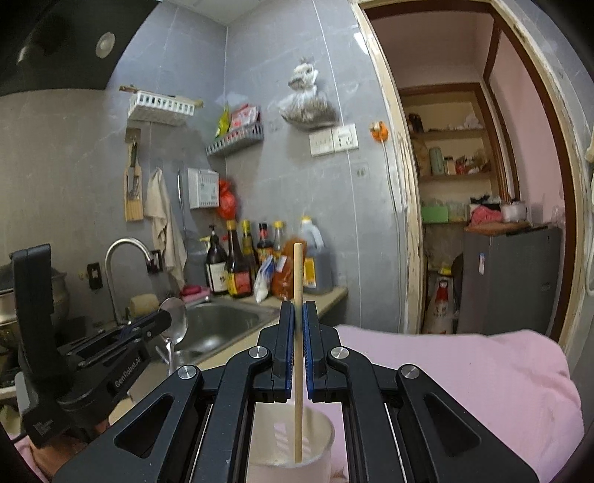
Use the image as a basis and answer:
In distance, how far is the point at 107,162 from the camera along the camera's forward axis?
534 millimetres

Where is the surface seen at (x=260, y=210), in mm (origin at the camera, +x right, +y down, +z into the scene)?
(-141, -154, 917)

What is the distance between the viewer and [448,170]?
1.490 metres

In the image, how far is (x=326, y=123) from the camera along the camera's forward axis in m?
0.678

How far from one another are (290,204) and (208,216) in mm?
358

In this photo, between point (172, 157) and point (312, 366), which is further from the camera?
point (172, 157)

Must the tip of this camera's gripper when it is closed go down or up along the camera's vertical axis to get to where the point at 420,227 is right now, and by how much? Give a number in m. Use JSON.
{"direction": "up", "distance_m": 0.102}

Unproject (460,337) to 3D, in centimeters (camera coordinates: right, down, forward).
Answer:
(30.3, 16.4, 31.4)

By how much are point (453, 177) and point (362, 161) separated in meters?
1.409

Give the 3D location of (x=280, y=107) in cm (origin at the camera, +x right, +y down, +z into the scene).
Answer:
(-4.9, -48.4, 67.8)

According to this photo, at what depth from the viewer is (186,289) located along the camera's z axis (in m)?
0.774

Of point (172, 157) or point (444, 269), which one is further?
point (444, 269)

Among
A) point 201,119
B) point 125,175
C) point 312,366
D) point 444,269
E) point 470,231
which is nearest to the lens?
point 312,366

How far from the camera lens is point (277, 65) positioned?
2.495 feet

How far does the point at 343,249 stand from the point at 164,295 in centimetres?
66.3

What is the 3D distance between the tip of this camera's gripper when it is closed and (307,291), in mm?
609

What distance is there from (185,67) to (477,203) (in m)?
2.120

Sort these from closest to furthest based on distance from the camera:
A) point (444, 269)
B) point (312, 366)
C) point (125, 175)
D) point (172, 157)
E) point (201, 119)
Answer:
point (312, 366)
point (125, 175)
point (172, 157)
point (201, 119)
point (444, 269)

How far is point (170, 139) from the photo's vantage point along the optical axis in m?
0.742

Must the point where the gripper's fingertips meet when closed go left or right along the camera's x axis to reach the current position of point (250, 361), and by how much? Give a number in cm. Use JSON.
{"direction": "left", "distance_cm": 1.7}

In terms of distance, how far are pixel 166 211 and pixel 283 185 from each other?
441mm

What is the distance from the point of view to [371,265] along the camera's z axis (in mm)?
706

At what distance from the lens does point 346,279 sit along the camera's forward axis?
75.7cm

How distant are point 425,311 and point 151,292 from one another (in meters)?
1.750

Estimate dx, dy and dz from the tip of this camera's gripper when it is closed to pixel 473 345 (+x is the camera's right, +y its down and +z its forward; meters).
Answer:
(0.307, 0.131, 0.147)

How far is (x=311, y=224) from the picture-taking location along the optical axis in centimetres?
73.0

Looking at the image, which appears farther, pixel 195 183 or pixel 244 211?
pixel 244 211
